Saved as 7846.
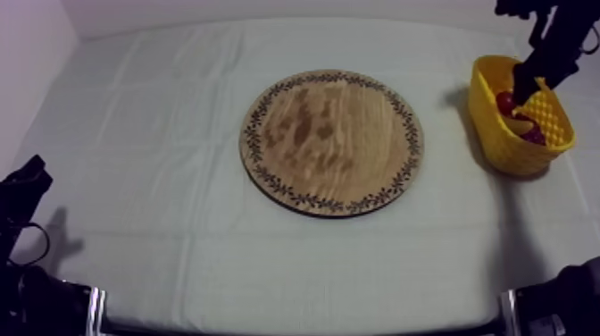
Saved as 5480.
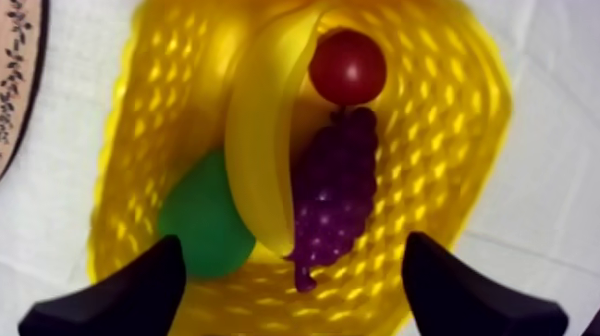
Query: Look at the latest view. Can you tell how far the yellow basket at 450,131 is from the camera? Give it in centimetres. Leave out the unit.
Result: 19.9
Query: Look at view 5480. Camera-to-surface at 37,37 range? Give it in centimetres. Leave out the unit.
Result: 17.6
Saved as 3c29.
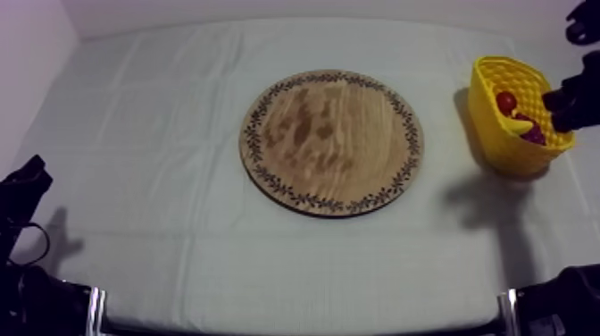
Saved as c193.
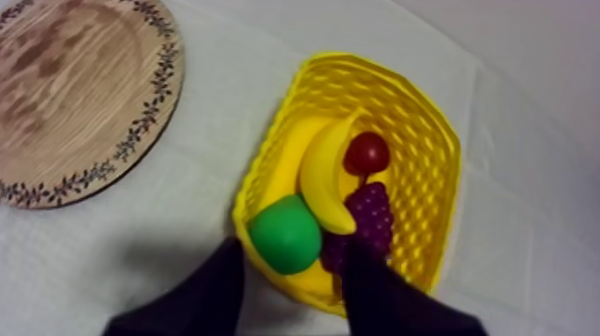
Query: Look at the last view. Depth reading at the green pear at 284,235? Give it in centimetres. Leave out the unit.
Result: 28.9
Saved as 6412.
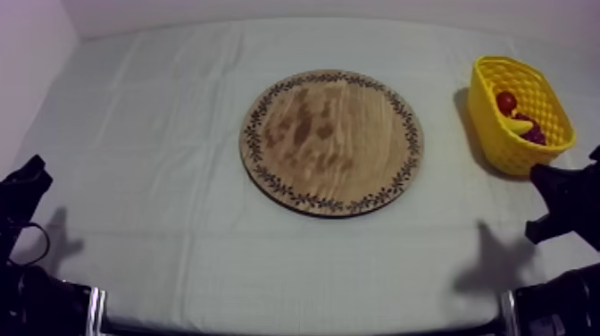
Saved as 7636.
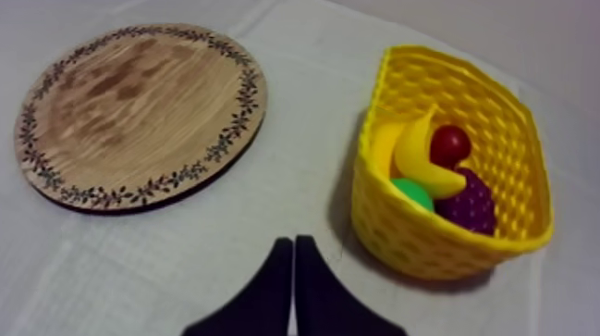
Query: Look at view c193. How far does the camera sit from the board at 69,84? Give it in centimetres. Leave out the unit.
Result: 32.3
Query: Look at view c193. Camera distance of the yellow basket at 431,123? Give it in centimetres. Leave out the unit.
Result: 33.8
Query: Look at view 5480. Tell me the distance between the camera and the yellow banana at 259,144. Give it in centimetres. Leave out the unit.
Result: 17.4
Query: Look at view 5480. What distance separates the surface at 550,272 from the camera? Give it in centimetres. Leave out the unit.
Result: 35.1
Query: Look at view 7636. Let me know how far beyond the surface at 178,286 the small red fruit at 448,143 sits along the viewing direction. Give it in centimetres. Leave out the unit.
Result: 9.9
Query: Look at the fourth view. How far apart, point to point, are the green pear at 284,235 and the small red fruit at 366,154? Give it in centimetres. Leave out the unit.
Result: 12.8
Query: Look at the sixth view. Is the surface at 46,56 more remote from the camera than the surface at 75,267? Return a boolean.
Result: true
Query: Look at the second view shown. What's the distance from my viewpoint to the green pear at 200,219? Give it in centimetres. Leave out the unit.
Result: 20.0
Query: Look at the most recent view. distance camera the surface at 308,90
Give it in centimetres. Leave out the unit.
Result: 42.5
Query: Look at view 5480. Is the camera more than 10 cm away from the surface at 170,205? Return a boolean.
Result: true
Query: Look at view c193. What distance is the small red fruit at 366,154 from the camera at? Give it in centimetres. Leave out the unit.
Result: 36.1
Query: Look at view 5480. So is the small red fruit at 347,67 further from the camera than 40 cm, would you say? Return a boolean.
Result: false
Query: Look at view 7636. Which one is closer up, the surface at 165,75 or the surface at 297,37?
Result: surface at 165,75
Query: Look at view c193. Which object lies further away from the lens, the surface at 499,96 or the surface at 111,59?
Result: surface at 499,96
